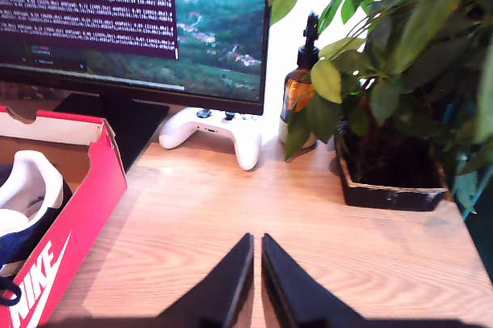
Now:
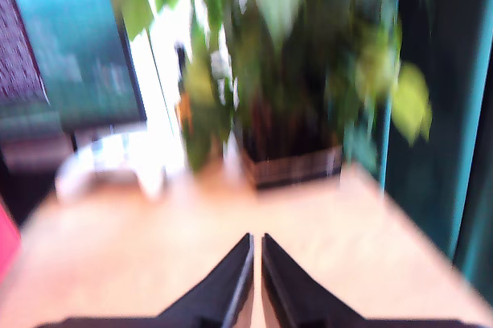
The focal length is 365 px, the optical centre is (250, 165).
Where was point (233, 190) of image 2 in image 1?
[321, 190]
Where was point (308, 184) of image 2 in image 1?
[398, 208]
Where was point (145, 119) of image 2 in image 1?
[261, 113]
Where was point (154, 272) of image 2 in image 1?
hidden
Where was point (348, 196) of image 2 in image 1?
[437, 235]
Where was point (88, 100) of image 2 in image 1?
[212, 80]
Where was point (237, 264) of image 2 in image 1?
on the gripper
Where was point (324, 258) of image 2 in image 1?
[401, 299]
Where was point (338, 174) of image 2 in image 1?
[432, 207]
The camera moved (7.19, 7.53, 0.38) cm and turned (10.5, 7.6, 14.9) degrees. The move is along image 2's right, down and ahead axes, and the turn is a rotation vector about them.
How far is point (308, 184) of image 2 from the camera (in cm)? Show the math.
Match in image 1: (398, 208)
Lens distortion: small
With the camera's turn undone = (398, 208) rotated by (-10.5, -7.6, -14.9) degrees = (362, 240)
Disparity in y = 240 − 184 = 56 px
Pixels from centre = 240 − 165 = 75 px
Depth = (focal length × move down − pixels from centre × move ahead) / disparity = (365 × 7.53 − 75 × 0.38) / 56 = (2748.45 − 28.5) / 56 = 2719.95 / 56 = 48.6 cm
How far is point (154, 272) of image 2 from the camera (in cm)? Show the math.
Match in image 1: hidden, so can't triangulate
Estimated depth ≈ 37.8 cm
